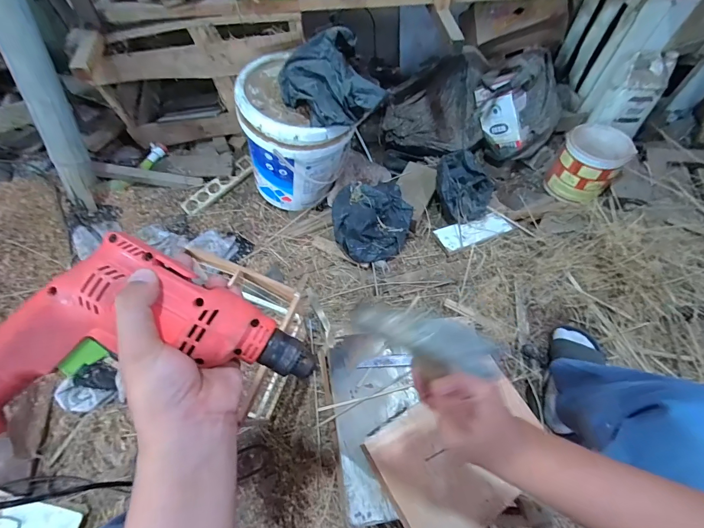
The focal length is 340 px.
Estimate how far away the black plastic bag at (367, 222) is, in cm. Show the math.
Opposite edges: (368, 184), (368, 264)
Actual span ≈ 23.1 cm
Span in the image = 264 - 184 = 80 px
Distance = focal length * actual span / span in the image = 340 * 23.1 / 80 = 98.2 cm
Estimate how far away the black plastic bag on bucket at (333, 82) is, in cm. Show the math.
Opposite edges: (304, 42), (351, 126)
Actual span ≈ 21.7 cm
Span in the image = sqrt((351 - 304)^2 + (126 - 42)^2) = 96 px
Distance = focal length * actual span / span in the image = 340 * 21.7 / 96 = 76.9 cm
